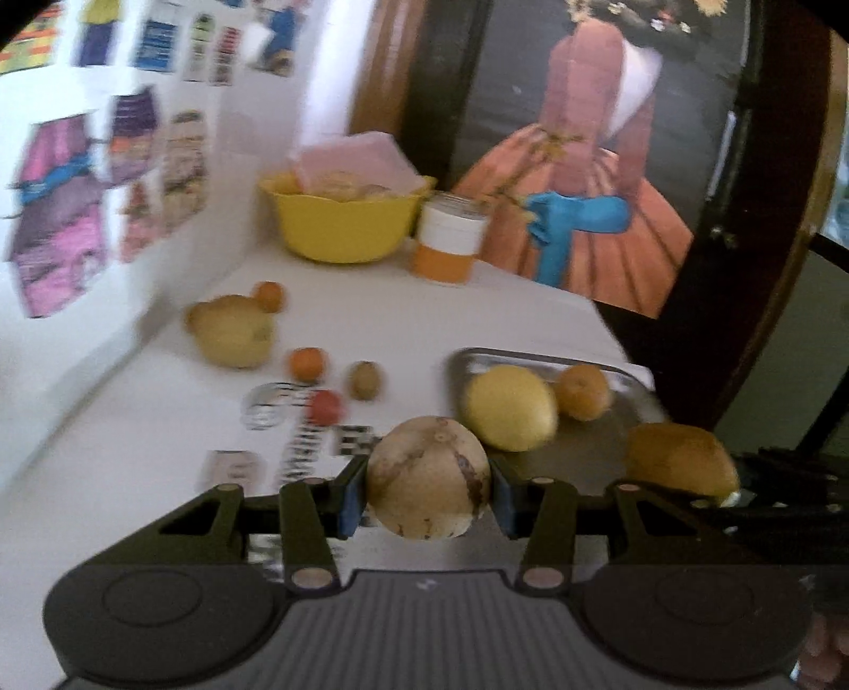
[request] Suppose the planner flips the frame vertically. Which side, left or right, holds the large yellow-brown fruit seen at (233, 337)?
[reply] left
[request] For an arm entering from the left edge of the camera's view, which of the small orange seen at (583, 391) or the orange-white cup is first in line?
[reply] the orange-white cup
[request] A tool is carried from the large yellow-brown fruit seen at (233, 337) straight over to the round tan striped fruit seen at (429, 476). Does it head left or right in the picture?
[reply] right
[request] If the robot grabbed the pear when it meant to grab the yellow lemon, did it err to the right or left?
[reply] right
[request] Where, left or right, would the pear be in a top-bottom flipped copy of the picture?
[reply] right
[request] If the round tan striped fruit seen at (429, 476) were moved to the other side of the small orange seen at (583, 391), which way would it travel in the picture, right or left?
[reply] right
